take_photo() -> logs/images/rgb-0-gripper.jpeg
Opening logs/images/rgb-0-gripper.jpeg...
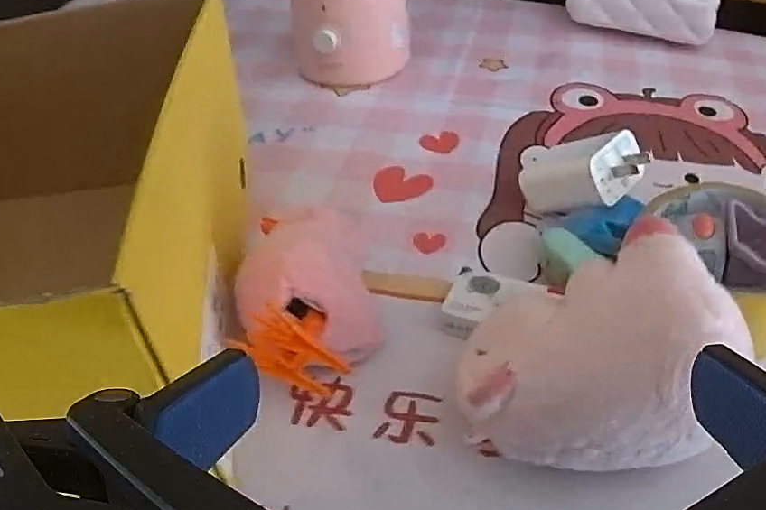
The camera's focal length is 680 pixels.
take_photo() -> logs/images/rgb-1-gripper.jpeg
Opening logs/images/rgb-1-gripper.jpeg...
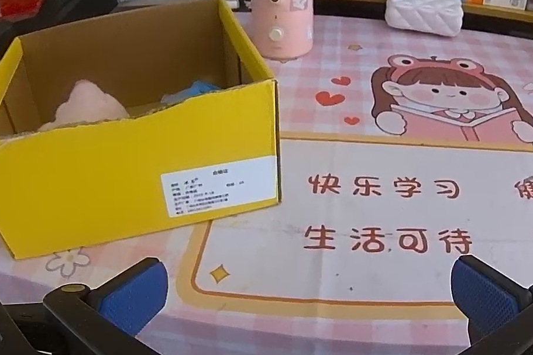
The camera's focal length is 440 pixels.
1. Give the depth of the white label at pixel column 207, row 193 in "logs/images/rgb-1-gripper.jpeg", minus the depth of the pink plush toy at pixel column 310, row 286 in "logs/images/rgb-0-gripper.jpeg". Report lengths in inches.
2.8
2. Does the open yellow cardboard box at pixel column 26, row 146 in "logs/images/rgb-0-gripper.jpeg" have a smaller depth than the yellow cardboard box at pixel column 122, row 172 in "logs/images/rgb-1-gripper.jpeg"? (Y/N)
N
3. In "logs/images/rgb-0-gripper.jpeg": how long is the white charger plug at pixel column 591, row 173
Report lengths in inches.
2.7
